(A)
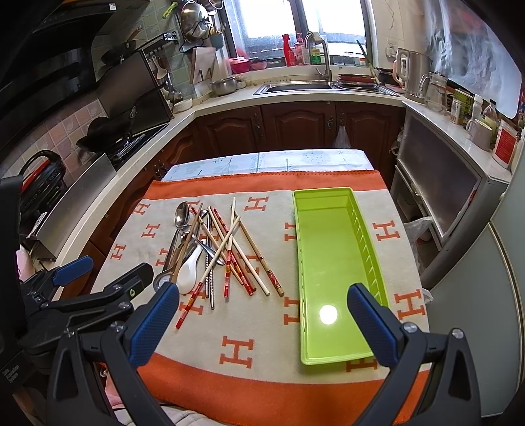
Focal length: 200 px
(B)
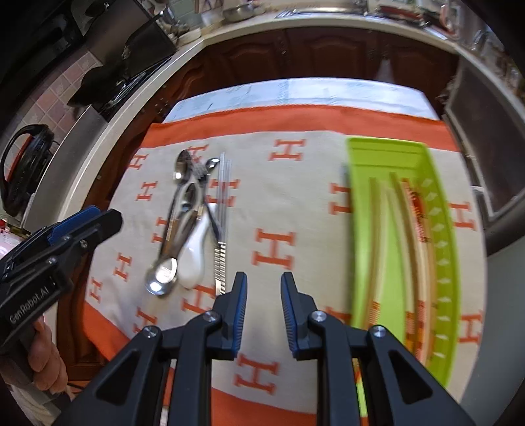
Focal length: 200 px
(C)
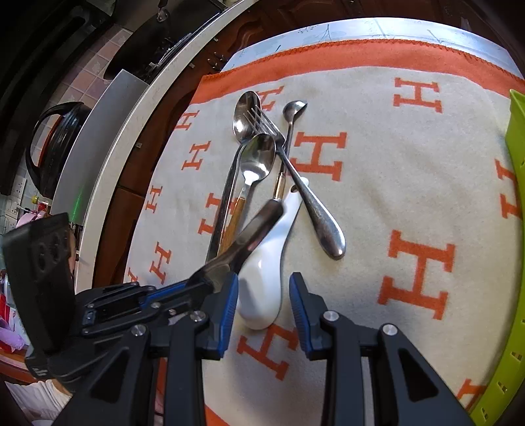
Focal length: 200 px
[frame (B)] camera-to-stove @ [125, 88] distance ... 47.7 centimetres.
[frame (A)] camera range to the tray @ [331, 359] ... 18.8 centimetres.
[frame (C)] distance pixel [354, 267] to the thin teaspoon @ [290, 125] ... 13.5 centimetres.
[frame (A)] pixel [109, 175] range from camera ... 49.6 centimetres.
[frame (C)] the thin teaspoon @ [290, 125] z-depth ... 16.9 centimetres.
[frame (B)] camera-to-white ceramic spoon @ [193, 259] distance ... 23.5 centimetres.
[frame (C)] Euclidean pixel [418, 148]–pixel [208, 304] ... 16.5 centimetres.
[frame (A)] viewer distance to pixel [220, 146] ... 103.8 centimetres.
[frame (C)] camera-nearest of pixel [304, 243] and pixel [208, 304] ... Pixel [208, 304].
